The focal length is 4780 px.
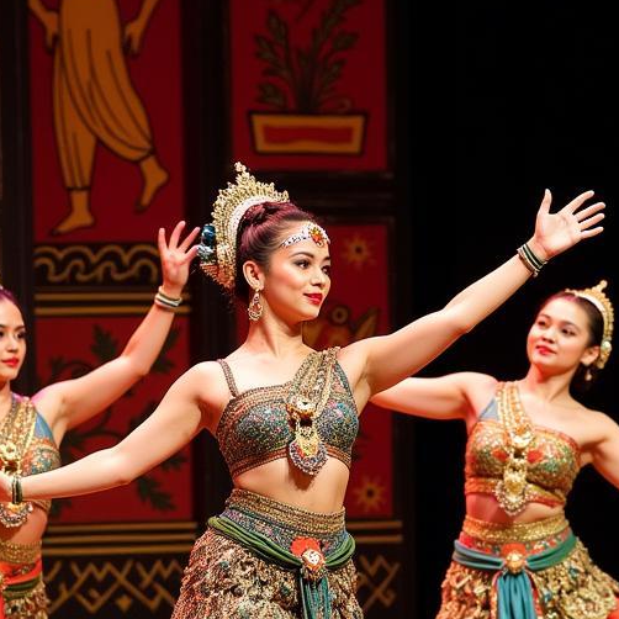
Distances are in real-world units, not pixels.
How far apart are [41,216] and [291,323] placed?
6918 mm

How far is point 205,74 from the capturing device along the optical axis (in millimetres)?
15363

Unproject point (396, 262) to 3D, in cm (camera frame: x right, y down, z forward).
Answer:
(29, -16, 1569)

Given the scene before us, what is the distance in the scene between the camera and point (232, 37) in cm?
1544

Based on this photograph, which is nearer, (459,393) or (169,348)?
(459,393)

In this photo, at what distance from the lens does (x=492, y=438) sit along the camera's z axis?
34.7ft

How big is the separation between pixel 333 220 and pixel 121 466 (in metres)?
6.99

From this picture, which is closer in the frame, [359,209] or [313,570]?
[313,570]

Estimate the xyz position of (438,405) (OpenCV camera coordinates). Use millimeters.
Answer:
(289, 214, 10720)

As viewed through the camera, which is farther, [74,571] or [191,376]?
[74,571]

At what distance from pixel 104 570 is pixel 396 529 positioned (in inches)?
38.7

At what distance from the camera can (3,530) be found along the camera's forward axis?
1018 centimetres

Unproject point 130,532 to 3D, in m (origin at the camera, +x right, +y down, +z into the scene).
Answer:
(-0.59, 0.73, 15.67)

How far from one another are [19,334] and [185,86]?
5305 mm

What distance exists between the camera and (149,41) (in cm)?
1568

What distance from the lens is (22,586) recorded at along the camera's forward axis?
33.7ft

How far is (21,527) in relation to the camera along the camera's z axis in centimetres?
1022

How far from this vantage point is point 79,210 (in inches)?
617

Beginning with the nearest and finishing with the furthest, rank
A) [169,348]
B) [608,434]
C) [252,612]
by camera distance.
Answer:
[252,612] → [608,434] → [169,348]

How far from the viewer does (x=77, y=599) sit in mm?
15583

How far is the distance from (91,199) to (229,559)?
7233 millimetres

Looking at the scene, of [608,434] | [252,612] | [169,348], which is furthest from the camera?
[169,348]

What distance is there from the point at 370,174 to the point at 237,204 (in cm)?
674
